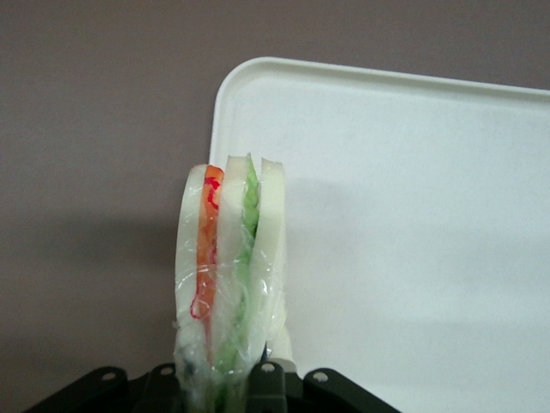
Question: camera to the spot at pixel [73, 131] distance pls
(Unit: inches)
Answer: 9.4 in.

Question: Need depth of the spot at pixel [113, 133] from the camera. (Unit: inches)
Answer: 9.4 in.

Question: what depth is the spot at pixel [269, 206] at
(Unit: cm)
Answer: 13.3 cm.

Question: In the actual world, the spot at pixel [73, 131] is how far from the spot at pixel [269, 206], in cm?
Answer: 18.6 cm.

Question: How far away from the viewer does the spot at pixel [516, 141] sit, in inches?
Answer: 9.5 in.

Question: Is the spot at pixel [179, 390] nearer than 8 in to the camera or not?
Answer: Yep.

